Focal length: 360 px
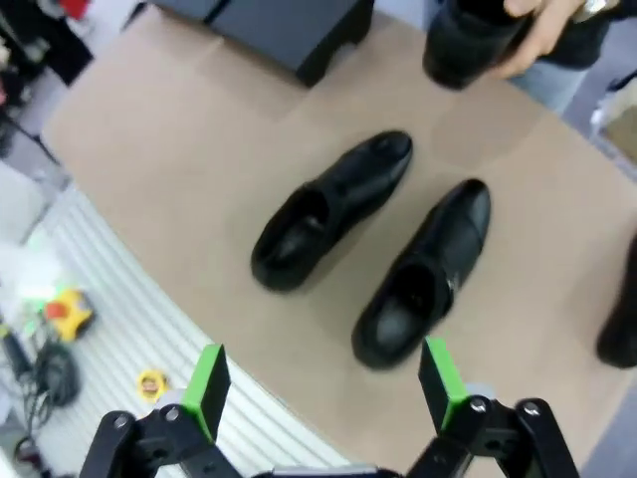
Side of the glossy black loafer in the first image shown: right.
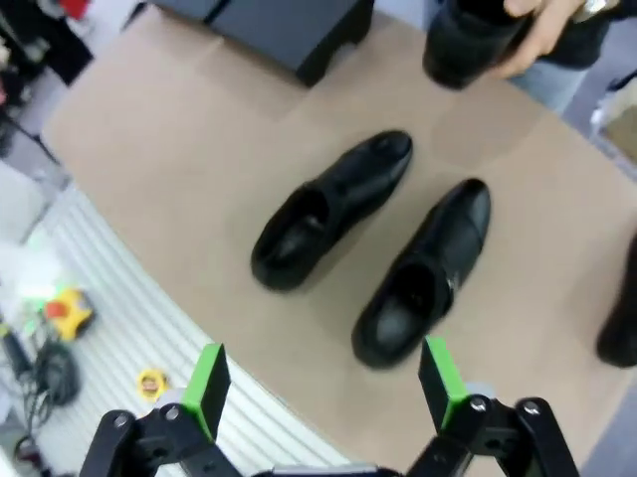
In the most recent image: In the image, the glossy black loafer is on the right.
